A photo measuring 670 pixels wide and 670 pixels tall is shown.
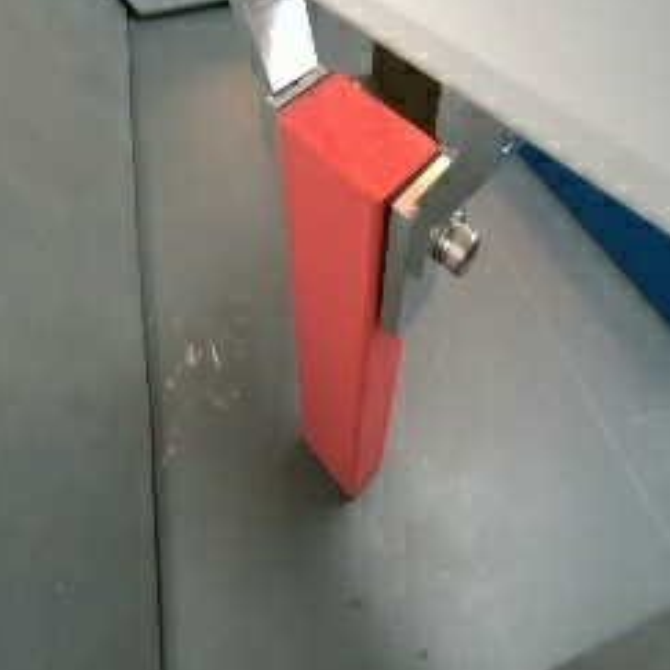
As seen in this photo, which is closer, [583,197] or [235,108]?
[583,197]

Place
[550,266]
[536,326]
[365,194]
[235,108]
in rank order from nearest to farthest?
[365,194]
[536,326]
[550,266]
[235,108]

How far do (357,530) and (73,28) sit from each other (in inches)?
15.29

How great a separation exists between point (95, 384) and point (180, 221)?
0.427 ft

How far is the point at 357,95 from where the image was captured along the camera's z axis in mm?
129

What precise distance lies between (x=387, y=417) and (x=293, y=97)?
119 millimetres

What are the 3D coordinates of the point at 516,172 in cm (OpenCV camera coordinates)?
(14.9, -10.0, 35.2)

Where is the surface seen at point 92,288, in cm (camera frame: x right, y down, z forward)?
(-14.2, -2.1, 25.0)

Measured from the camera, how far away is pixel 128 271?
277 mm

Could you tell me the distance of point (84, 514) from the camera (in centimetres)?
18.9

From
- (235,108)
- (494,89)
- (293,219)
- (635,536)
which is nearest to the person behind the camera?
(494,89)

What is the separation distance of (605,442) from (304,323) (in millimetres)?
188

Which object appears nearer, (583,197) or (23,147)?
(23,147)

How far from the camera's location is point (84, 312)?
23.8 centimetres

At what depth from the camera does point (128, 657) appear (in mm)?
176

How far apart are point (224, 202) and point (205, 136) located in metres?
0.069

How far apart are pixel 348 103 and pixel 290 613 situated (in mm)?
171

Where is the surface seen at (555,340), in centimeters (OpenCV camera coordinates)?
(14.2, 0.3, 27.6)

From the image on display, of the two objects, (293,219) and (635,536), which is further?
(635,536)

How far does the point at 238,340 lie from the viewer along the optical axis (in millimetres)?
274

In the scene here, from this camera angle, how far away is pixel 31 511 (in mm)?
175

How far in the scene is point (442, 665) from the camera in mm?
193

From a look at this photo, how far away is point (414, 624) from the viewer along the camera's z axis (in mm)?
201
